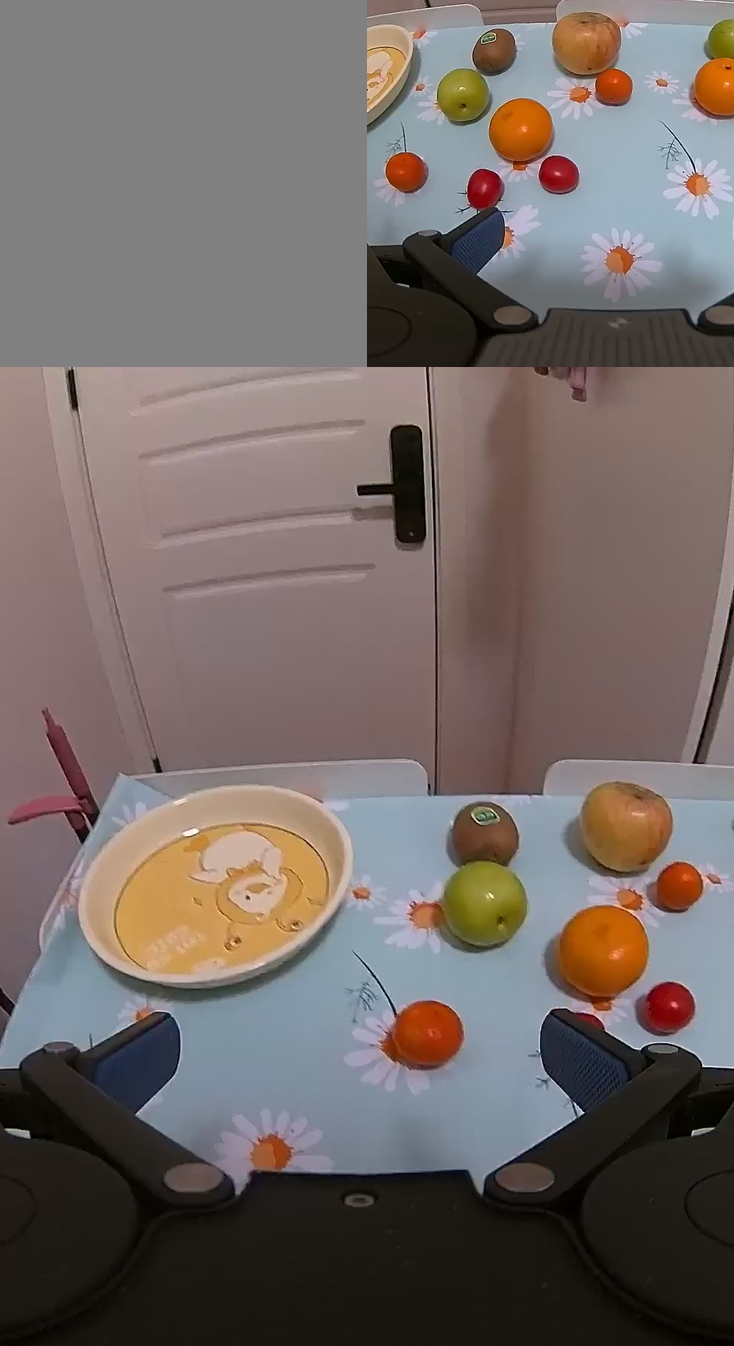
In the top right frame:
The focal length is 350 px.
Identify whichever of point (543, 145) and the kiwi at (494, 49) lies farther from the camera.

kiwi at (494, 49)

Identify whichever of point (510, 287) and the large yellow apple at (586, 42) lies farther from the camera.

large yellow apple at (586, 42)

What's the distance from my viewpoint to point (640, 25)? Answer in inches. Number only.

16.4

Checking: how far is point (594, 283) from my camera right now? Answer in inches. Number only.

10.9

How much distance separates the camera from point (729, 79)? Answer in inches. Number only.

11.8

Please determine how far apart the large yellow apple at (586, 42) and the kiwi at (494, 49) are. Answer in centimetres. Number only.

11.1

